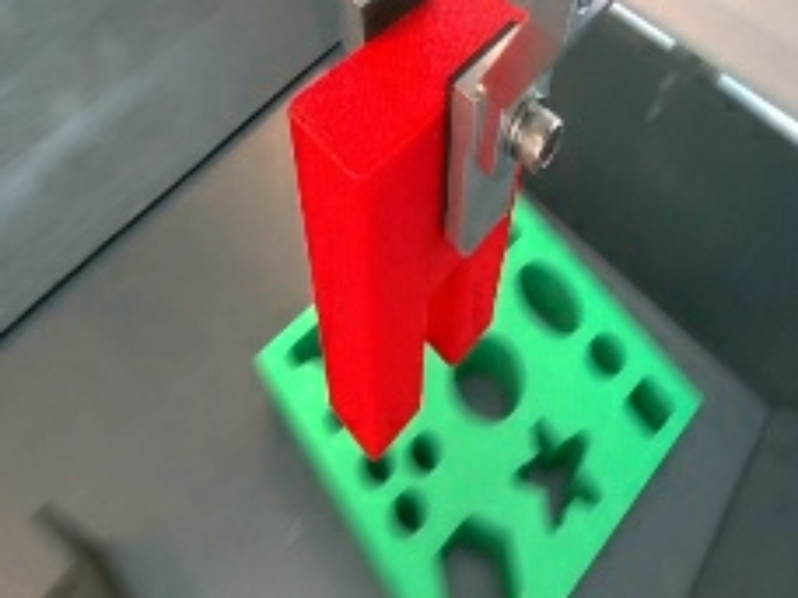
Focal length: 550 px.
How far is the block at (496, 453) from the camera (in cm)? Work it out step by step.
Real size ≈ 24.5 cm
Edges: (354, 538), (664, 354)
Size in pixels = √((664 − 354)² + (538 − 354)²) = 360 px
Distance from the camera = focal length × real size / size in pixels = 550 × 24.5 / 360 = 37.4 cm
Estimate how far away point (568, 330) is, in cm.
44.3
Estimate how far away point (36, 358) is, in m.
0.445
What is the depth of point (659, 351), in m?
0.462
